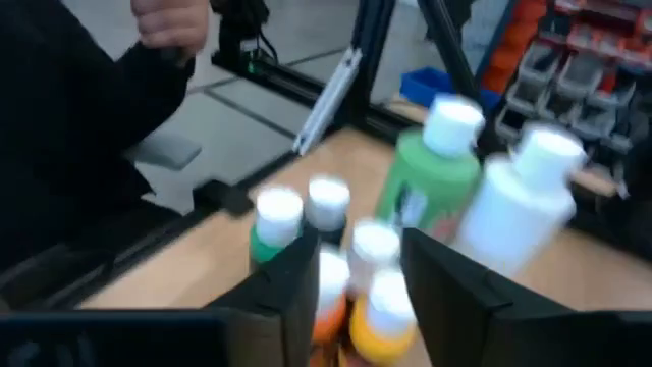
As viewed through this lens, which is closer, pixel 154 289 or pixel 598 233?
pixel 154 289

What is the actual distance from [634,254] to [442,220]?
319 mm

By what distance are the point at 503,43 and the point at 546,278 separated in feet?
6.914

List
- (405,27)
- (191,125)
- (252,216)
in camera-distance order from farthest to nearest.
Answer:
(405,27)
(191,125)
(252,216)

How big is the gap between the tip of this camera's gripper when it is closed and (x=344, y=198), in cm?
9.6

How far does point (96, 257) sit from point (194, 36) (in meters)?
0.304

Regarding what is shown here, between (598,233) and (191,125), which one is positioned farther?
(191,125)

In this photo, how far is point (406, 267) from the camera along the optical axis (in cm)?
9.9

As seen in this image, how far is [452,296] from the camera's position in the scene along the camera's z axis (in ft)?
0.233

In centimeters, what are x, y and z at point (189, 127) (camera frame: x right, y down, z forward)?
(-78.8, -33.0, 189.7)

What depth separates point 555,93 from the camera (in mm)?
1587

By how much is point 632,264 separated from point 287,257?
1.429ft

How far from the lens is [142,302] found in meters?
0.233

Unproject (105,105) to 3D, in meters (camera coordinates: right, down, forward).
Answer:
(-0.354, -0.128, 0.525)

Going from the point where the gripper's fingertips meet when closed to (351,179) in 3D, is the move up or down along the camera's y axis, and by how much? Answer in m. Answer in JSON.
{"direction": "up", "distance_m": 0.025}

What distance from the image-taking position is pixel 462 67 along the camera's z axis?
0.371 m

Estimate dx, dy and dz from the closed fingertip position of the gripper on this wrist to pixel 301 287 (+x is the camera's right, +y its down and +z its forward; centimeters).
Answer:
(-1.6, 0.3, -3.8)

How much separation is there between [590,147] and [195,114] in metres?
2.120

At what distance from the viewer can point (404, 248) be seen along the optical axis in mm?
104

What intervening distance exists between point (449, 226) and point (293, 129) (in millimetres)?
1931

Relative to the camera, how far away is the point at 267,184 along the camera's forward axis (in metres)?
0.357

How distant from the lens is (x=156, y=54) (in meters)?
0.455

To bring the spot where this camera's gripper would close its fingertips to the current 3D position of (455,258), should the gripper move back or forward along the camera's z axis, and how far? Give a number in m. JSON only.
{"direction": "back", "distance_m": 0.028}

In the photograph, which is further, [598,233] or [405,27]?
[405,27]

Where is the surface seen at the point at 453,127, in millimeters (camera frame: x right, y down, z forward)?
(67, -30, 174)

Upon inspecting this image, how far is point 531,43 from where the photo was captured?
1787mm

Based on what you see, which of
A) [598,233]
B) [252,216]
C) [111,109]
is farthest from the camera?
[111,109]
